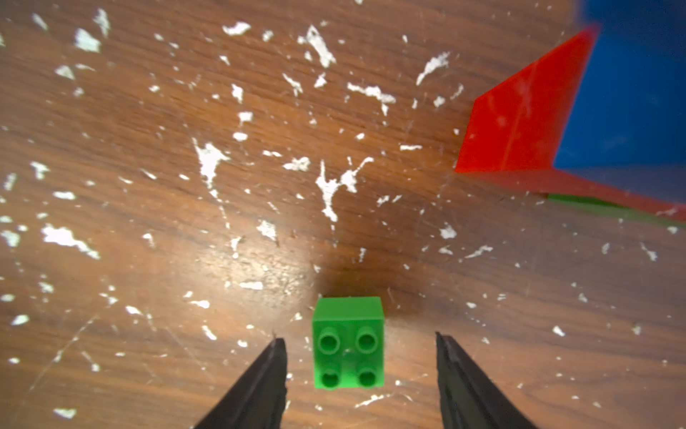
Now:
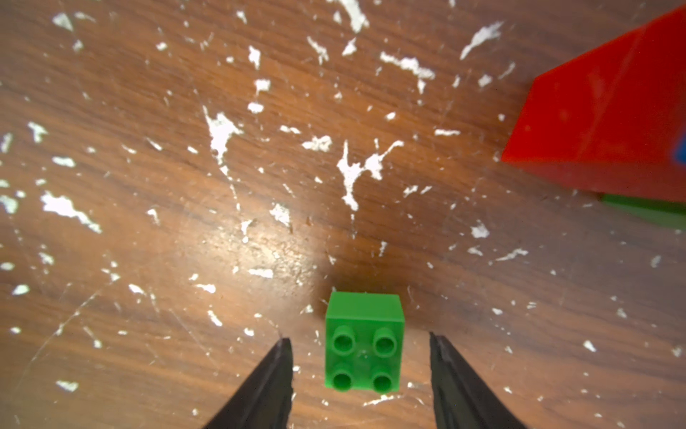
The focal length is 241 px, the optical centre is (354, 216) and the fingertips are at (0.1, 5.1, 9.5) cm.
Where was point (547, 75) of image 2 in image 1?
[484, 97]
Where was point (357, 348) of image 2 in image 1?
[342, 347]
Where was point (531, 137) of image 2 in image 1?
[474, 149]
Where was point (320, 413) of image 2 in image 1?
[315, 419]
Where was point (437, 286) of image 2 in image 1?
[414, 286]
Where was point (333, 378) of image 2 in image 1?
[322, 377]
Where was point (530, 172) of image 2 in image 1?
[483, 178]
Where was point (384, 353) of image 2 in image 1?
[367, 350]
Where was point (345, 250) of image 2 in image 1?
[328, 259]
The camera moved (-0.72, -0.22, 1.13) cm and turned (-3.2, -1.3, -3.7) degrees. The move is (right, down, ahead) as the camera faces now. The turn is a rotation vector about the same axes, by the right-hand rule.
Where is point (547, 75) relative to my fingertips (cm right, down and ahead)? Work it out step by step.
In image 1: (484, 97)
Lens distortion: small
Corrected for the turn = (484, 97) rotated by (3.2, 1.3, 3.7) degrees = (503, 87)
Shift in x = 503 - 547 = -44 px
Pixels from centre = 503 - 354 = 149 px
Depth = (focal length * move right - pixels from centre * move ahead) / shift = (241 * (-0.72) - 149 * 1.13) / (-44) = (-173.52 - 168.37) / (-44) = -341.89 / (-44) = 7.8 cm
Right of the camera ≈ 6.2 cm
Down from the camera ≈ -4.2 cm
From the fingertips = (right, down, depth) - fingertips = (6.2, -4.2, 7.8) - (0.1, 5.1, 9.5) = (6.1, -9.3, -1.7) cm
If I closed now, would that point be between the fingertips? no
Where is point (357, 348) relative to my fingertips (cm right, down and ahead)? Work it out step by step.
In image 1: (342, 347)
Lens distortion: small
Corrected for the turn = (342, 347) rotated by (3.2, 1.3, 3.7) degrees = (340, 329)
Shift in y = 329 - 348 = -19 px
Pixels from centre = 329 - 216 = 113 px
Depth = (focal length * move down - pixels from centre * move ahead) / shift = (241 * (-0.22) - 113 * 1.13) / (-19) = (-53.02 - 127.69) / (-19) = -180.71 / (-19) = 9.5 cm
Right of the camera ≈ 0.1 cm
Down from the camera ≈ 4.9 cm
From the fingertips = (right, down, depth) - fingertips = (0.1, 4.9, 9.5) - (0.1, 5.1, 9.5) = (0.0, -0.2, 0.0) cm
If I closed now, would that point be between the fingertips? yes
